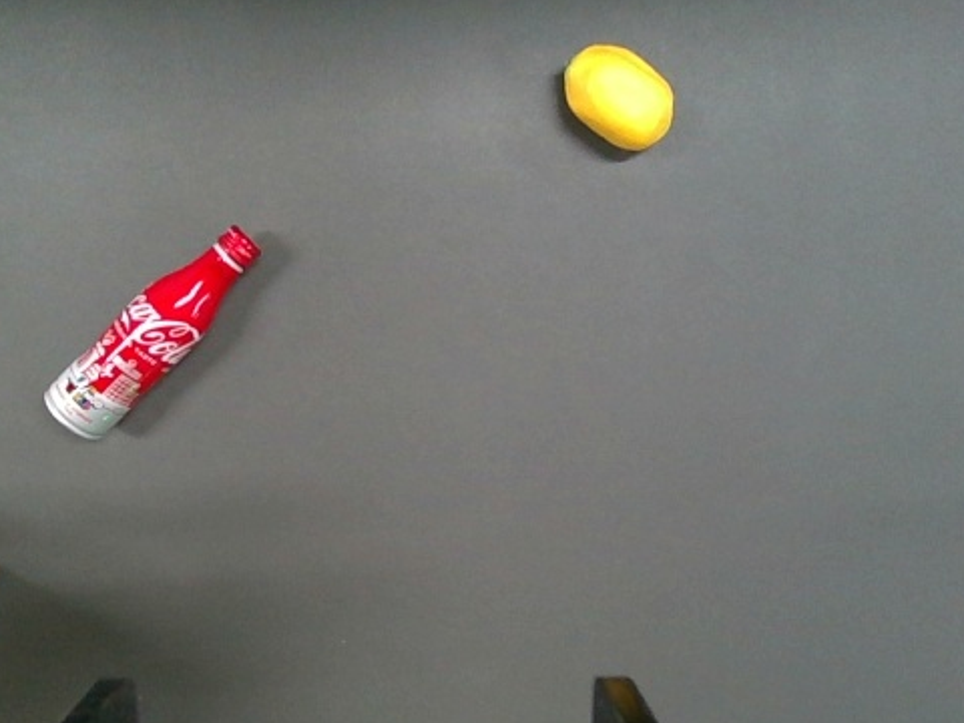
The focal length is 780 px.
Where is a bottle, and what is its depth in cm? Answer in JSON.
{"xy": [169, 316], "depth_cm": 53.6}
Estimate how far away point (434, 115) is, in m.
0.557
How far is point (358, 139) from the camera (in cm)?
56.0
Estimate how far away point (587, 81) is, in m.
0.503
